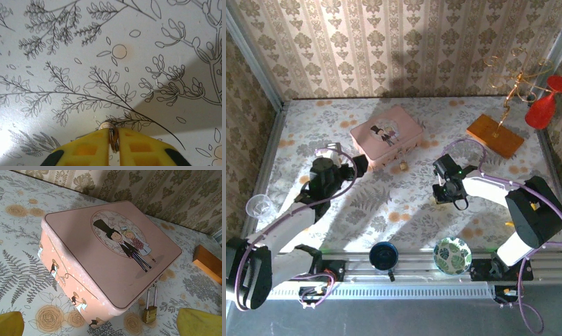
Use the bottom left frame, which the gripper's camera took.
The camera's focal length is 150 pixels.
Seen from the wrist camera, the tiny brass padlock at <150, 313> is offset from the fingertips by 96 millimeters right.
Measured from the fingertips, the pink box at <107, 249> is 154 millimeters away.
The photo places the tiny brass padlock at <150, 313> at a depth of 281 millimeters.
